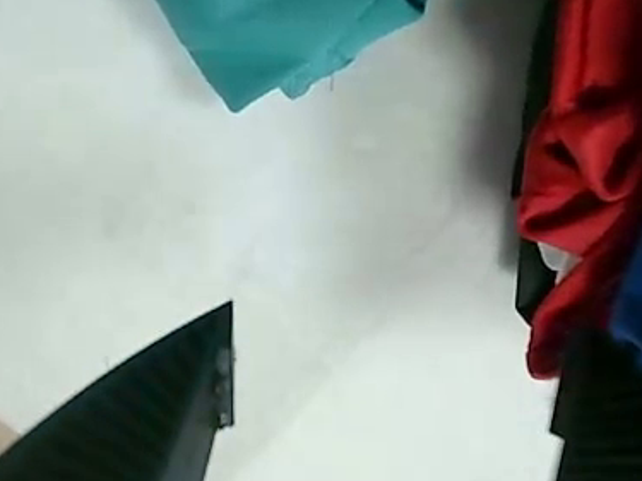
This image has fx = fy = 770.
Q1. distance from camera to point [420, 427]? Round it.
A1. 23 centimetres.

Q2. From the camera, how far is point [492, 252]? Round it.
A2. 21 centimetres.

Q3. depth from camera for point [380, 459]
Round it.
A3. 24 centimetres.

Q4. depth from camera for point [291, 125]
Round it.
A4. 20 centimetres.

